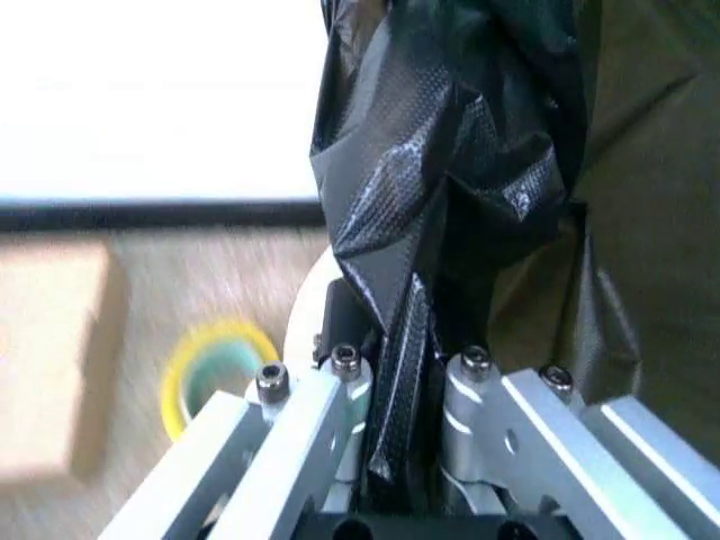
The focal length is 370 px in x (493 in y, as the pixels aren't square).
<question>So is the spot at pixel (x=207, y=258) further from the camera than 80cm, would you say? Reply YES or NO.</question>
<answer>NO</answer>
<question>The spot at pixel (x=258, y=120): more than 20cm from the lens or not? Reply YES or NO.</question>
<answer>YES</answer>
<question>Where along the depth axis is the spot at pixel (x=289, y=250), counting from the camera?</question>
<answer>The spot at pixel (x=289, y=250) sits about 51.8cm away.</answer>
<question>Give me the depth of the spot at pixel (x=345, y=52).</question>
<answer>Close to 11.6cm.</answer>
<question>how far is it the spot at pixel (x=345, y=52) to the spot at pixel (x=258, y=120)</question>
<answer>Close to 31.9cm.</answer>
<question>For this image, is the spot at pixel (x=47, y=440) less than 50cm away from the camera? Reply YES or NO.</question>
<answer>YES</answer>
